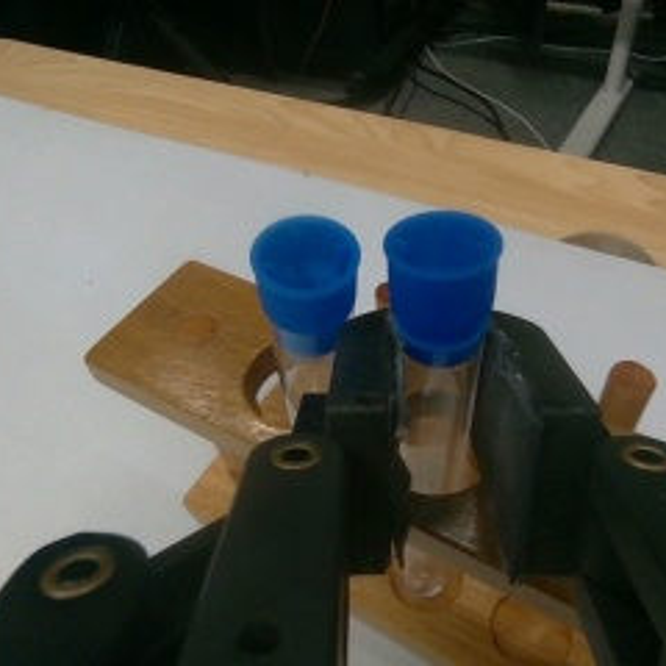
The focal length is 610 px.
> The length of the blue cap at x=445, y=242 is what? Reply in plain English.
The overall length of the blue cap at x=445, y=242 works out to 0.019 meters.
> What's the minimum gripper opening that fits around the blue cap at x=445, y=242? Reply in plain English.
The span of the blue cap at x=445, y=242 from edge to edge is 0.012 meters.
